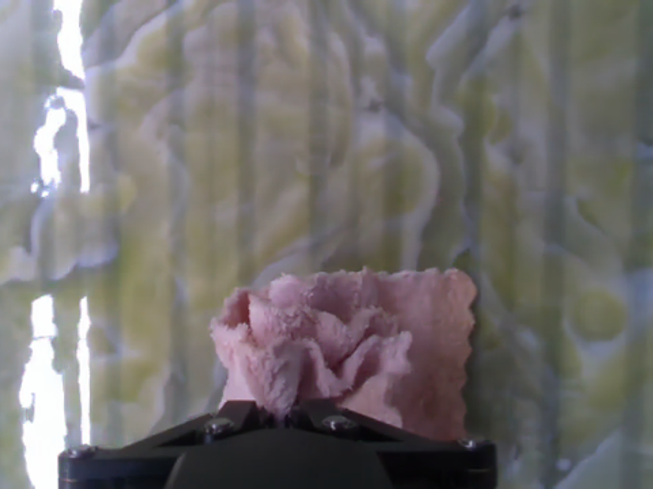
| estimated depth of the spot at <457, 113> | 32 cm |
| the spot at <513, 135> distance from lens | 31 cm |
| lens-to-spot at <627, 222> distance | 31 cm |
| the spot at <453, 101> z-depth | 32 cm |
